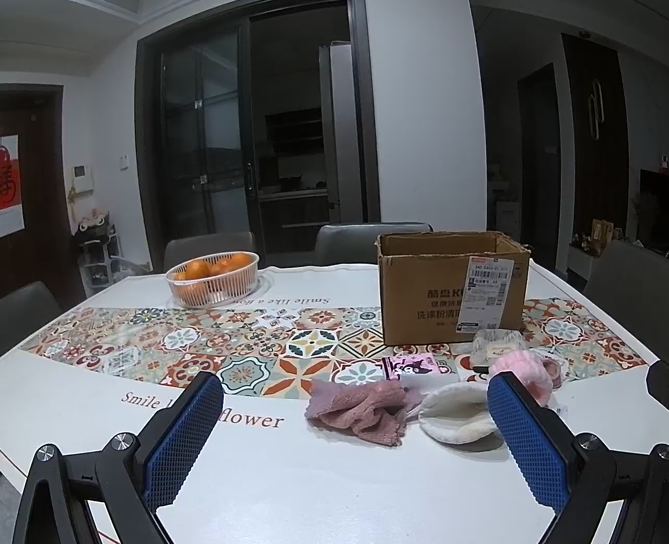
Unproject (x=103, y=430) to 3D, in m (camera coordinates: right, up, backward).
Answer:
(-0.330, -0.216, -0.323)

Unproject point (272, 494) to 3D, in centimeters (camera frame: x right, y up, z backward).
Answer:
(-6.4, -21.5, -25.4)

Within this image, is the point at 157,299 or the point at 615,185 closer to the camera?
the point at 157,299

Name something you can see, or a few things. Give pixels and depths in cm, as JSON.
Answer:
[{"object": "open cardboard box", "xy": [453, 286], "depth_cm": 44.9}, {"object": "mauve knit cloth", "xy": [359, 406], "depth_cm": 31.5}, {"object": "small pink packet", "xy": [411, 365], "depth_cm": 39.7}, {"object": "patterned runner", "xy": [150, 340], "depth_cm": 57.5}, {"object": "white table", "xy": [338, 518], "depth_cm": 22.5}]

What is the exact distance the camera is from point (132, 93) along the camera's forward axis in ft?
5.382

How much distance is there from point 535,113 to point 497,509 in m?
3.704

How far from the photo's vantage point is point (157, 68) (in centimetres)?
166.0

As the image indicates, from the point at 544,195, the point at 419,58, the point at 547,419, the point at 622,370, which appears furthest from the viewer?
the point at 544,195

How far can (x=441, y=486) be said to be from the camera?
0.244m

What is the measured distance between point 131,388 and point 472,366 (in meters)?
0.529

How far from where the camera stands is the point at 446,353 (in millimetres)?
463

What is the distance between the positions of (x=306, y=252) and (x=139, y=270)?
6.681 ft

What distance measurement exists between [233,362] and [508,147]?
4036 mm

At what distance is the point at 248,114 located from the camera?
1699mm

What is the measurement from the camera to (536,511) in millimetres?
185

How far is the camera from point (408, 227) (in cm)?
95.4

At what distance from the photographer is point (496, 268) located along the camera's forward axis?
1.419 feet

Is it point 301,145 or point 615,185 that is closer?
point 615,185
